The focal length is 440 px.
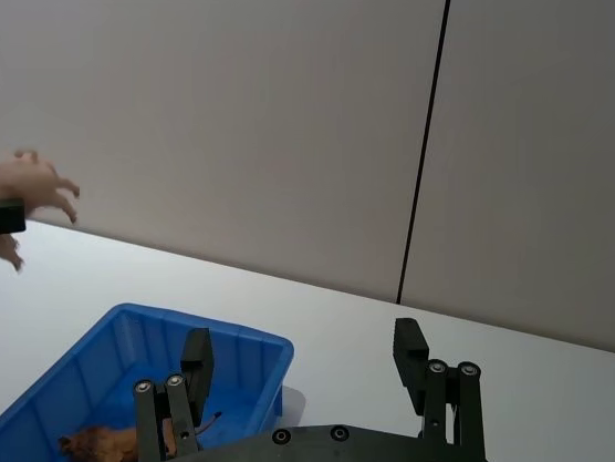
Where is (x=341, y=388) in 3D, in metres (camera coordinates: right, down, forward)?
(0.032, 0.150, 0.419)

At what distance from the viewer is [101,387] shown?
38.0cm

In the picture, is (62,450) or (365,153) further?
(365,153)

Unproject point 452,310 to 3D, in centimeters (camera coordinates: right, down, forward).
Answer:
(17.0, 9.3, 51.7)

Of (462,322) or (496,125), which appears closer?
(496,125)

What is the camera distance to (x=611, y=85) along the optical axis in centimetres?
37.4

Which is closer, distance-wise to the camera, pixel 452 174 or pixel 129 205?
pixel 452 174

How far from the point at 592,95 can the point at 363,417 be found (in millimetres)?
344

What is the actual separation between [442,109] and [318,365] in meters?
0.281

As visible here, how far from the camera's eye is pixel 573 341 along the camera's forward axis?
0.486 m

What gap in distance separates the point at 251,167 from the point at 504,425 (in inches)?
14.48

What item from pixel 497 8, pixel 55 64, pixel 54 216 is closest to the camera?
pixel 497 8

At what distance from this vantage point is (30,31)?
524 millimetres

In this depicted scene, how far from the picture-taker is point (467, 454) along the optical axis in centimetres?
10.7

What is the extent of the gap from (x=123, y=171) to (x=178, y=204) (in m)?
0.090

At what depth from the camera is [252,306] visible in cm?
51.5

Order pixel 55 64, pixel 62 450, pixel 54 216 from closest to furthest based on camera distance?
pixel 62 450 → pixel 55 64 → pixel 54 216

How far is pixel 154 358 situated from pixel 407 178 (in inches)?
12.36

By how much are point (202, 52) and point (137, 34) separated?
0.084 metres

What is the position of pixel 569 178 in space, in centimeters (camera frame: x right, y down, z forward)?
(24.6, -4.9, 41.6)

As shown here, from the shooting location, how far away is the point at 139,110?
52.8cm

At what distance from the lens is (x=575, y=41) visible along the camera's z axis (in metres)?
0.369

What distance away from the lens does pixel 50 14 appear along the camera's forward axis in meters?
0.506
